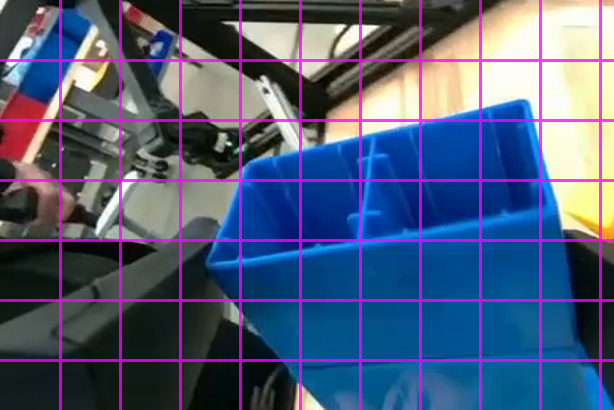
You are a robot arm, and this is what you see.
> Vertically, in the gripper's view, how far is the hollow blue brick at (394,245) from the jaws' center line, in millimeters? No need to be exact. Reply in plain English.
Go 14 mm up.
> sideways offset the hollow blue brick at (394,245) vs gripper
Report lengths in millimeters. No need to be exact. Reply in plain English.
Close to 3 mm left.
